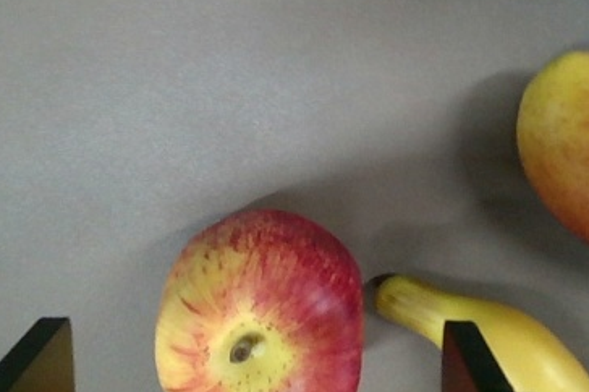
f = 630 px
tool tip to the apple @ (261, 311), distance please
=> Approximately 21 millimetres.
